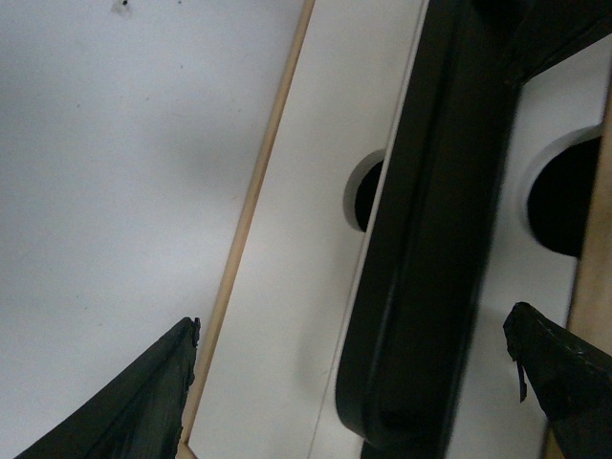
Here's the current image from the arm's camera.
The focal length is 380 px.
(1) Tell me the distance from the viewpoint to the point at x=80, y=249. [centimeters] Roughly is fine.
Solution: 20 cm.
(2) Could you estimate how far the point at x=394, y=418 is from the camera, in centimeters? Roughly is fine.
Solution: 11 cm.
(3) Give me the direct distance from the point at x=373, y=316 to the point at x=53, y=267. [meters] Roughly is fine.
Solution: 0.18 m.
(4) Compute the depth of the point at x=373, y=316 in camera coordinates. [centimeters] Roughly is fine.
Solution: 11 cm.
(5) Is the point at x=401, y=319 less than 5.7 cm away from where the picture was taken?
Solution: Nope.
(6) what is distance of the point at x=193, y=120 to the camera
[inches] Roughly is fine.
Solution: 9 in.
